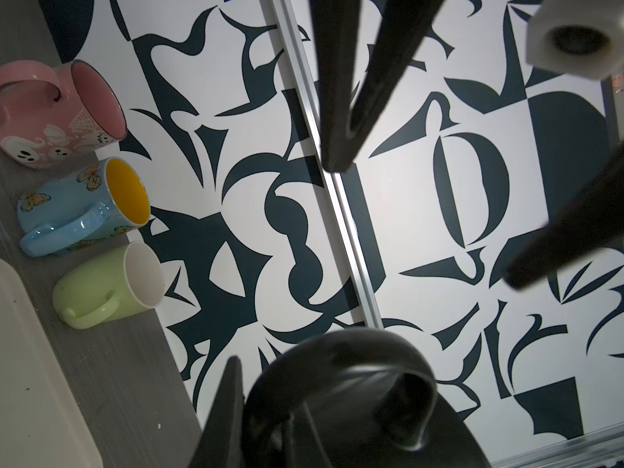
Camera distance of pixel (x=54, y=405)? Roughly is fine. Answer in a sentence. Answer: The camera is separated from pixel (x=54, y=405) by 23 cm.
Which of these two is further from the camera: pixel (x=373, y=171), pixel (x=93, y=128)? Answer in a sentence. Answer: Of the pair pixel (x=373, y=171) and pixel (x=93, y=128), the one farther out is pixel (x=373, y=171).
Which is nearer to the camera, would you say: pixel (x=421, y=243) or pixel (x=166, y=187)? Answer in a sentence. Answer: Of pixel (x=421, y=243) and pixel (x=166, y=187), the shallower in depth is pixel (x=166, y=187).
